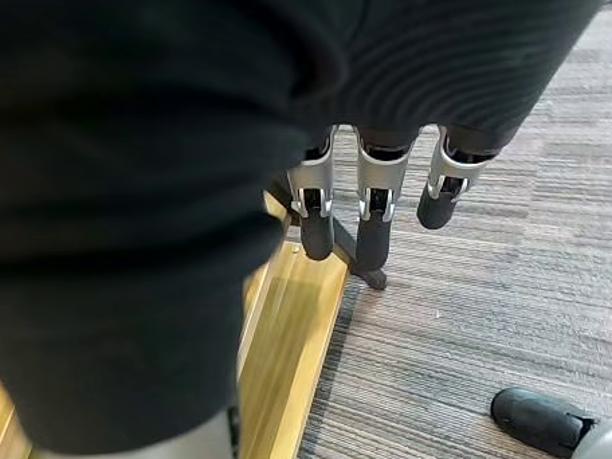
Pixel (463,367) has a depth from the camera of 52.5 centimeters.
From the lens, pixel (302,212) is about 15.0 centimeters away.
Depth comparison of pixel (81,149) and pixel (556,440): the farther is pixel (556,440).
Pixel (448,403) appears at a camera distance of 51.7 centimeters.
From the viewpoint of this photo, pixel (513,110) is 7.9 centimeters away.
A straight line from pixel (556,440) to pixel (463,367) would be 13.6 centimeters long.
From the viewpoint of this photo, pixel (567,318) is 48.9 centimeters away.
